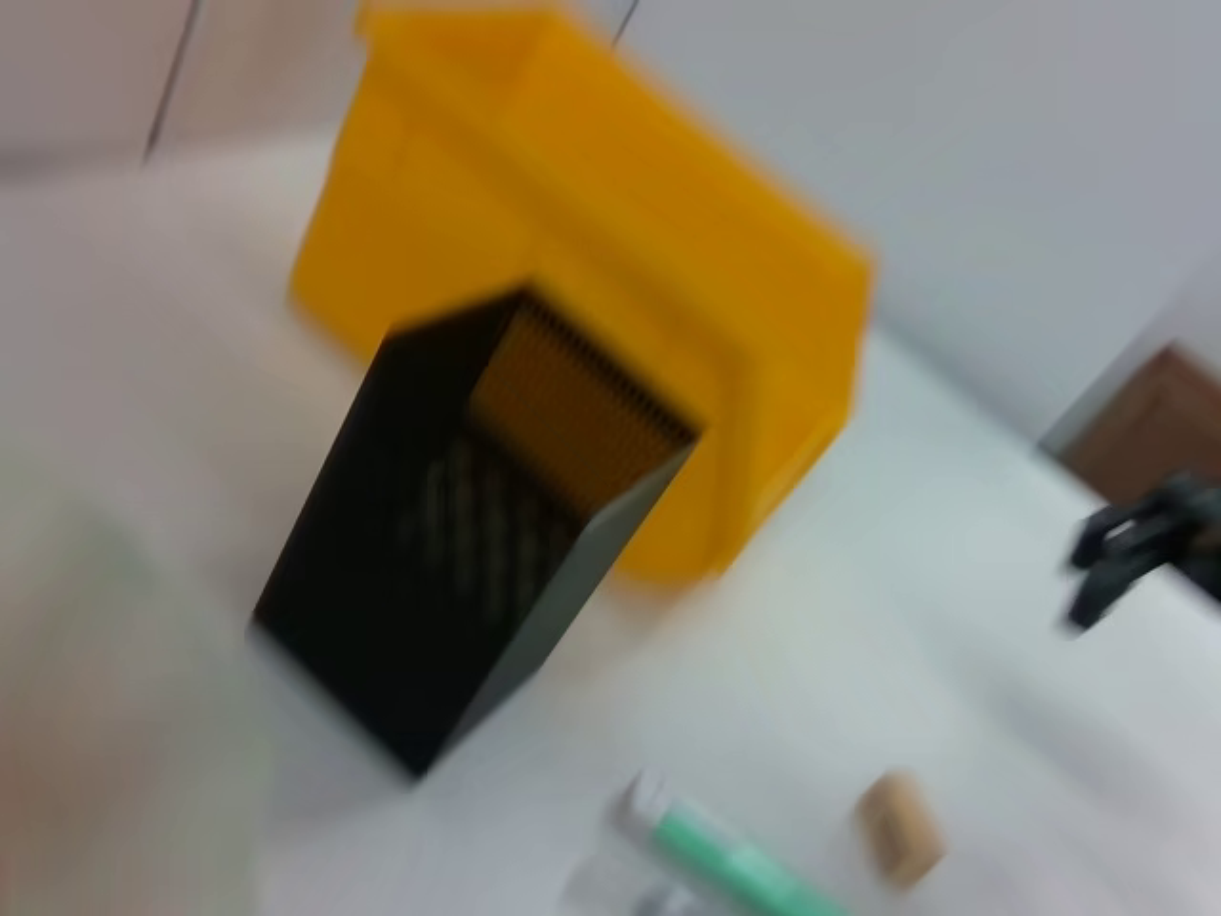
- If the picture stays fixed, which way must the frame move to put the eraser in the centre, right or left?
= right
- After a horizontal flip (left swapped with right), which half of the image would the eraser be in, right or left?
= left
